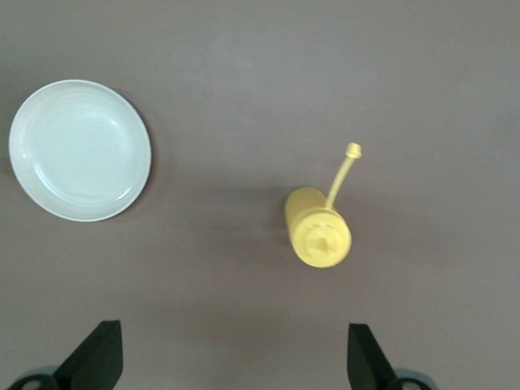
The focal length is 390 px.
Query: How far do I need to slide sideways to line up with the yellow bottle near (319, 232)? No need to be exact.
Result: 72 millimeters to the right
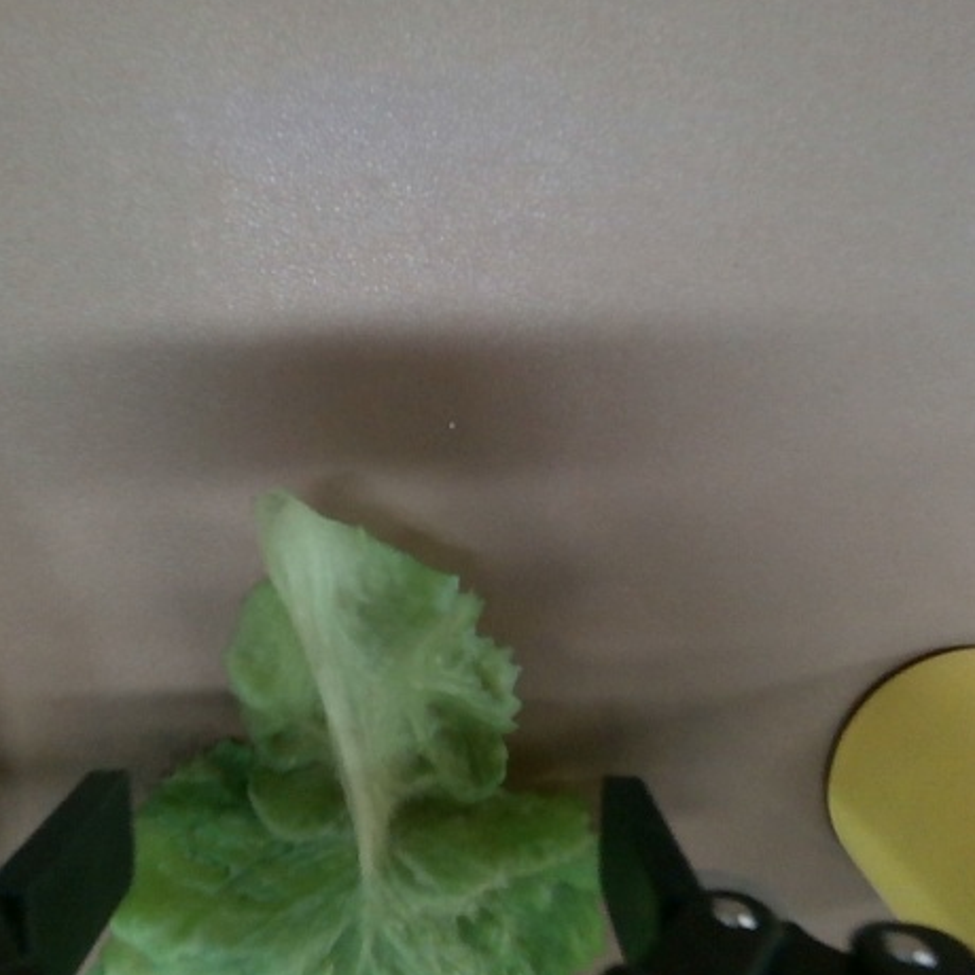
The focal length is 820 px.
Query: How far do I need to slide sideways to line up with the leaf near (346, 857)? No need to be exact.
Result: 7 millimeters to the left
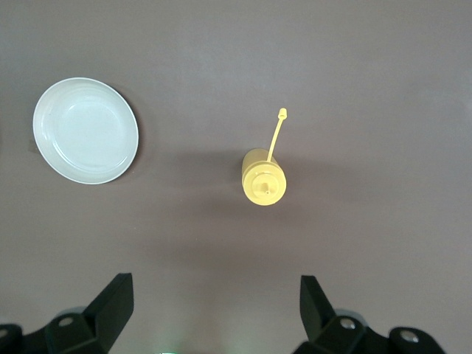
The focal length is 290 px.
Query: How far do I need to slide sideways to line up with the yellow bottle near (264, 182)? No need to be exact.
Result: 50 millimeters to the right
